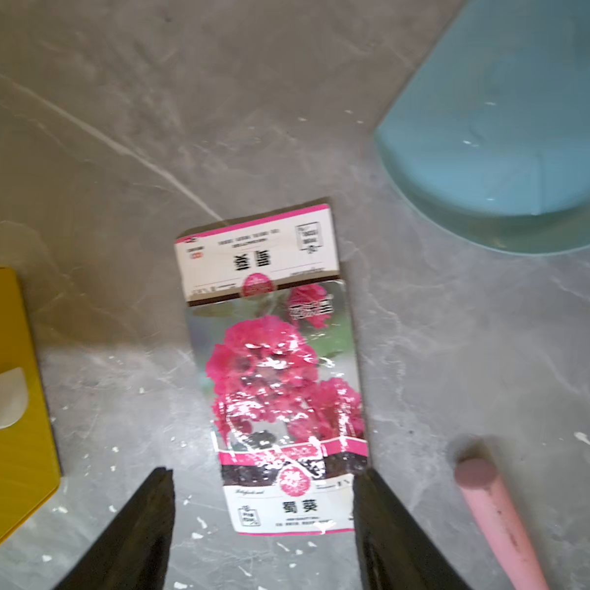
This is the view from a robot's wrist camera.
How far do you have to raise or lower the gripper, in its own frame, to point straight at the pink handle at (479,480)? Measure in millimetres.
97 mm down
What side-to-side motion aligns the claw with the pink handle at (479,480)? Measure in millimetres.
136 mm to the right
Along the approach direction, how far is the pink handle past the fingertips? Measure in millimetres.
around 74 mm
